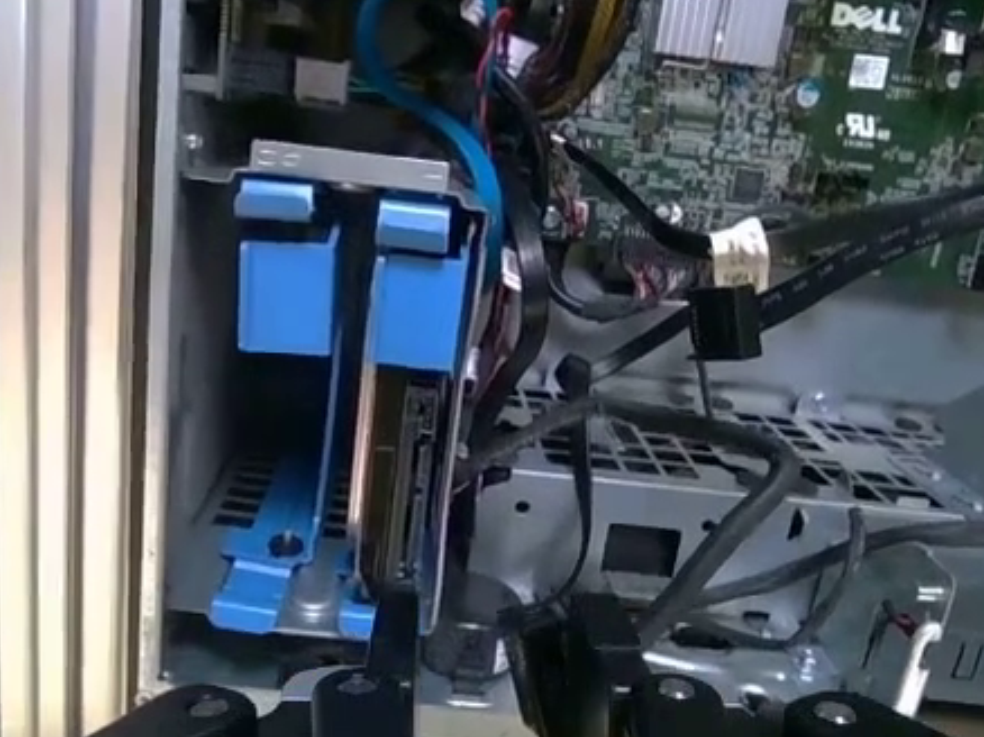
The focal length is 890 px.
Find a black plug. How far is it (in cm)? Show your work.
Position in the image: (729, 326)
Edge pixels: (723, 285), (727, 359)
Span in pixels = √((727 - 723)² + (359 - 285)²) = 74 px
True span ≈ 1.4 cm
Depth = focal length · true span / span in pixels = 890 · 1.4 / 74 = 16.8 cm
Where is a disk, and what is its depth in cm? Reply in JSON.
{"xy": [407, 479], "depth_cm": 22.3}
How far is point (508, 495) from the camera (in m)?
0.280
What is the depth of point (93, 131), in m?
0.346
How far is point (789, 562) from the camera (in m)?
0.276
